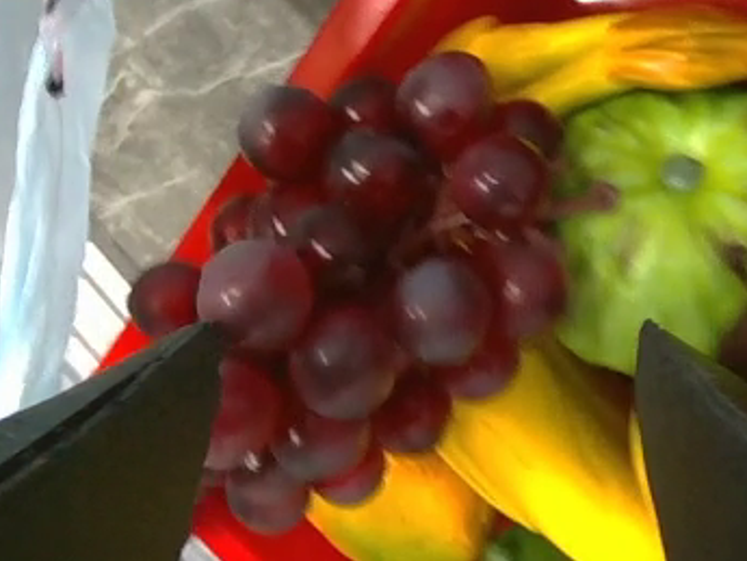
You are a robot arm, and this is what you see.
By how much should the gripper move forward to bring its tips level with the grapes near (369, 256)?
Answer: Approximately 0.021 meters.
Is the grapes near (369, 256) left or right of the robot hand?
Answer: Left.
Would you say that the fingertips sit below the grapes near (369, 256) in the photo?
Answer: Yes.
